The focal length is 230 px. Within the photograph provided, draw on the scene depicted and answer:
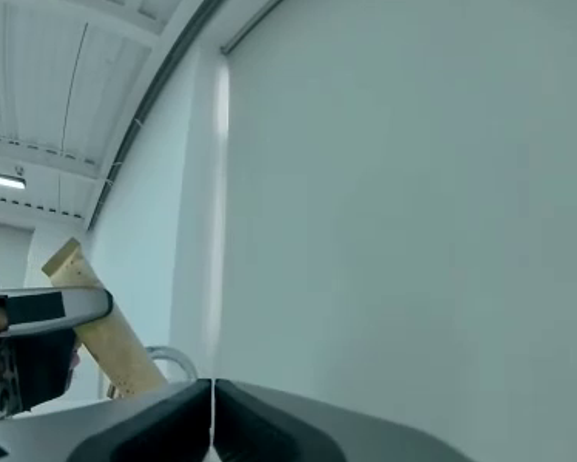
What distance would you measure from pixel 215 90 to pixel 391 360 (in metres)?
1.213

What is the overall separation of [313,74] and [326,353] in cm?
77.0

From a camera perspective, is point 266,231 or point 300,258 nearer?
point 300,258

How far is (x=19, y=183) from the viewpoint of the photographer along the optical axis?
153.8 cm

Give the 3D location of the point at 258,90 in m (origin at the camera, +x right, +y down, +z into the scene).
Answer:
(-0.091, -0.564, 0.888)

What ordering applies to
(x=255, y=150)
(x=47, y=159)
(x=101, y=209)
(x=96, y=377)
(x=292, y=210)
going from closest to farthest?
1. (x=292, y=210)
2. (x=255, y=150)
3. (x=96, y=377)
4. (x=47, y=159)
5. (x=101, y=209)

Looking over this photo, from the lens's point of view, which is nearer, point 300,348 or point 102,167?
point 300,348

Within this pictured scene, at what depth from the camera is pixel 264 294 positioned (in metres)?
0.585

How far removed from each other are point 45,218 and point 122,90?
3.223m

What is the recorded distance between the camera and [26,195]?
86.58 inches

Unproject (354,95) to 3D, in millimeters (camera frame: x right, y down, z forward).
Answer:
(181, -345, 591)

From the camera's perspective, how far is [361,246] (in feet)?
1.565

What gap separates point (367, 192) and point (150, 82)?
1.732 meters

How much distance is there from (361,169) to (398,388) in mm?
425

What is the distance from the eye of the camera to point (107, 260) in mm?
1464

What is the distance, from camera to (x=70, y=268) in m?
0.144

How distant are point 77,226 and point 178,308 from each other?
432.2cm

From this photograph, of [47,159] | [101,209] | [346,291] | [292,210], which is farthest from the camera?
[101,209]

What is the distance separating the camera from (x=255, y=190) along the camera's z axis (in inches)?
28.74

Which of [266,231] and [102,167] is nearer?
[266,231]

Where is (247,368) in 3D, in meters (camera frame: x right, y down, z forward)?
(-0.089, 0.354, 0.536)

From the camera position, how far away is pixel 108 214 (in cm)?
197.8

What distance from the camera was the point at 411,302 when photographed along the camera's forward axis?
1.278 ft
